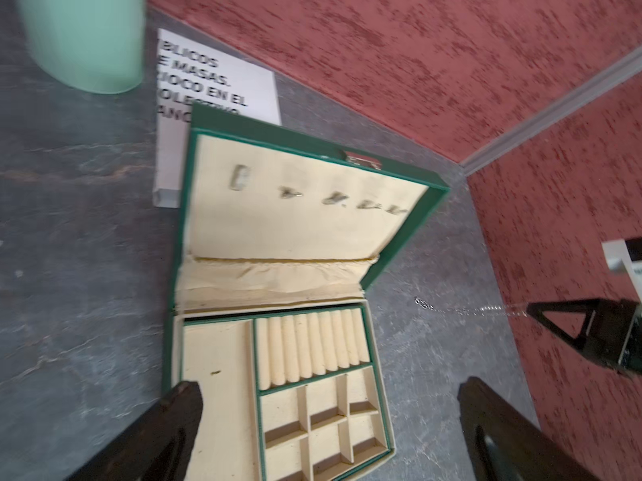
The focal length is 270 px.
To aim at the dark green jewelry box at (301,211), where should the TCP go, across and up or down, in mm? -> 24 to the left / 1 up
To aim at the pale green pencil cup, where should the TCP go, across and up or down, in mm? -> 238 to the left / 135 up
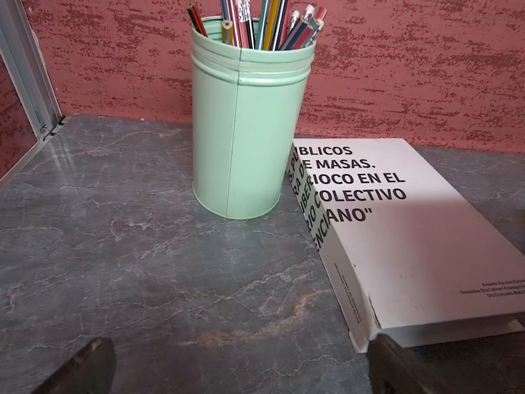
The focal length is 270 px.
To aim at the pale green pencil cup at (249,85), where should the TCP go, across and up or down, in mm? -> 7 to the right / 69 up
